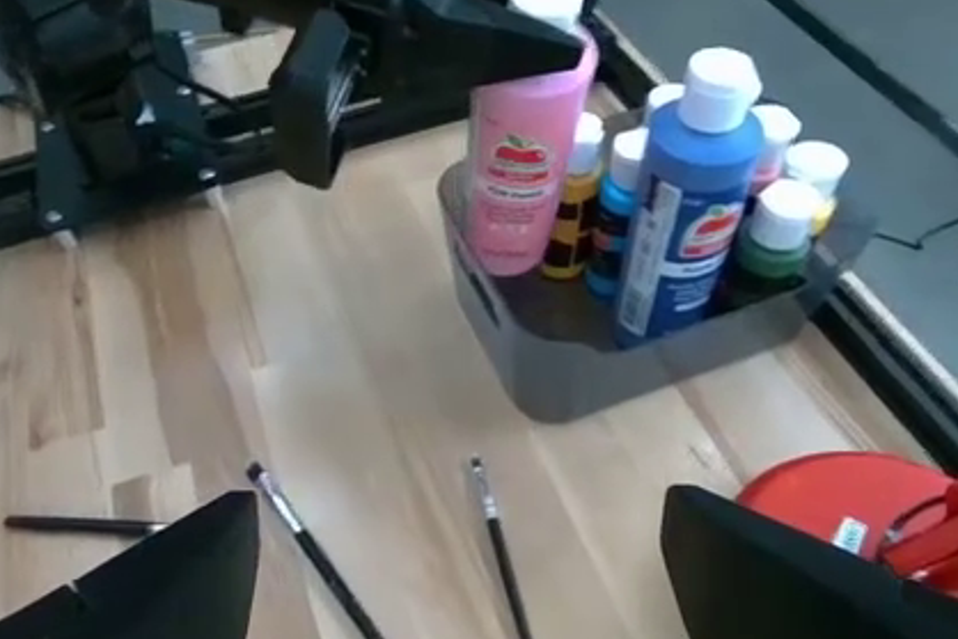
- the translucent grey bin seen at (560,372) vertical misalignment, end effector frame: down by 6.6 centimeters
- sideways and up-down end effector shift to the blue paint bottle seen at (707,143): right by 11.8 centimeters / up by 4.2 centimeters
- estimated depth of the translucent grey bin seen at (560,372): 36.6 centimeters
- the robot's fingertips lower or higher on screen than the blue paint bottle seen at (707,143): lower
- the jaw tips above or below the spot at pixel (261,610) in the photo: above
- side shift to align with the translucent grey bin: right by 6.6 centimeters
